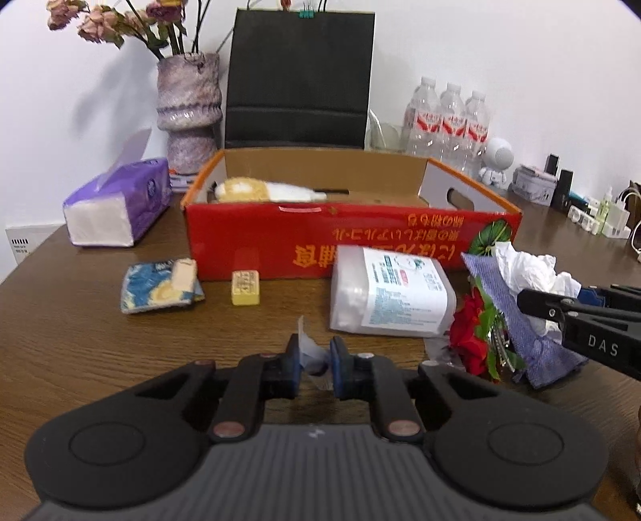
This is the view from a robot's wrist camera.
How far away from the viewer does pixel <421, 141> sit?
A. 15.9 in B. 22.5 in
B. 22.5 in
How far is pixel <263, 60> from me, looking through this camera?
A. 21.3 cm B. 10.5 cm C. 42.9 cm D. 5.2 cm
C. 42.9 cm
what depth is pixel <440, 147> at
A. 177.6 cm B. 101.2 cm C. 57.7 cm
C. 57.7 cm
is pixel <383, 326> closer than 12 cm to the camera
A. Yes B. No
B. No
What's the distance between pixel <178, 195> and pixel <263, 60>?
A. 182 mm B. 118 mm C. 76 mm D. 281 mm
D. 281 mm
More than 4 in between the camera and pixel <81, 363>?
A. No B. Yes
B. Yes
